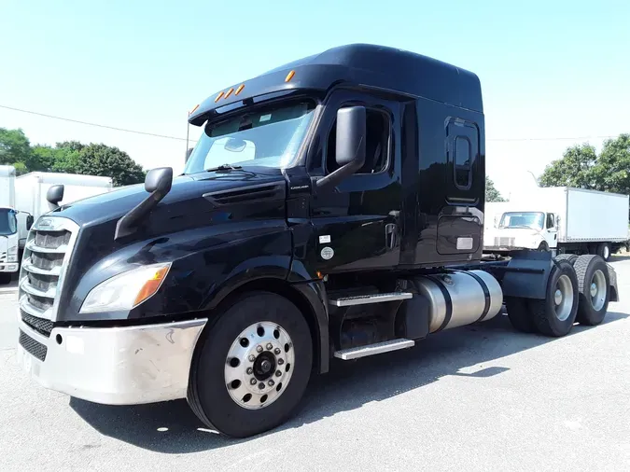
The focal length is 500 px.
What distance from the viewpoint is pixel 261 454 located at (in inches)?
129

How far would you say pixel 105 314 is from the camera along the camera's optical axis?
309 cm

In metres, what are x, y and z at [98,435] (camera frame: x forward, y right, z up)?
(3.59, -1.54, -1.42)

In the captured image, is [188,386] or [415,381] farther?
[415,381]

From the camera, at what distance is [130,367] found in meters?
3.07

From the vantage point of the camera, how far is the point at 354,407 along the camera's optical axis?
13.6 ft

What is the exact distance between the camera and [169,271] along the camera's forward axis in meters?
3.18

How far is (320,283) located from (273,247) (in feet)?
1.83

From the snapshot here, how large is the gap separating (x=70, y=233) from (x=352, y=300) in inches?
86.6

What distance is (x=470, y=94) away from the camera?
5.75m

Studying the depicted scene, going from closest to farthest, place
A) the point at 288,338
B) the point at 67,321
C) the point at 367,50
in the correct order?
1. the point at 67,321
2. the point at 288,338
3. the point at 367,50

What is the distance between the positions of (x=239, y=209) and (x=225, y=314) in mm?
774

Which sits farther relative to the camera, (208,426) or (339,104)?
(339,104)

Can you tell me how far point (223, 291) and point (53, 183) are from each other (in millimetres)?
16437

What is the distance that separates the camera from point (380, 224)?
15.2 ft

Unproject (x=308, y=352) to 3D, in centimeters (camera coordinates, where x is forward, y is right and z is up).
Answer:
(391, -5, -90)

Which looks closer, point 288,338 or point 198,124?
point 288,338

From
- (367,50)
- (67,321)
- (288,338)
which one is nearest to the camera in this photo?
(67,321)

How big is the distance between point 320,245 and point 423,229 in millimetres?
1484

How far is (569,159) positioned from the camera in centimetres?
3653

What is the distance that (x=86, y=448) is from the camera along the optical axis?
3373mm

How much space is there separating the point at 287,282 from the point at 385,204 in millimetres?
1368

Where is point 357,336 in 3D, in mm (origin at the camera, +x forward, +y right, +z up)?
(4520, 385, -900)
